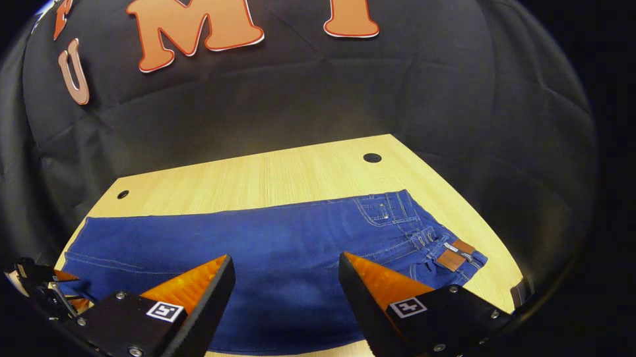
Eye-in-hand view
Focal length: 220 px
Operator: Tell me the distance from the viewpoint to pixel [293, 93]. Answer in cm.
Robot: 54.6 cm
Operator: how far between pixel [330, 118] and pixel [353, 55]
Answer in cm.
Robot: 23.5 cm
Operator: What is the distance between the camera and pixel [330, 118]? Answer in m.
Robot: 0.630 m
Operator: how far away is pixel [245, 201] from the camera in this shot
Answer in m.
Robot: 0.477 m
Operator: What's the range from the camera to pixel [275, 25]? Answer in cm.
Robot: 39.6 cm
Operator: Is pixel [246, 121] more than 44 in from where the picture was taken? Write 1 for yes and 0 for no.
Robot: 0
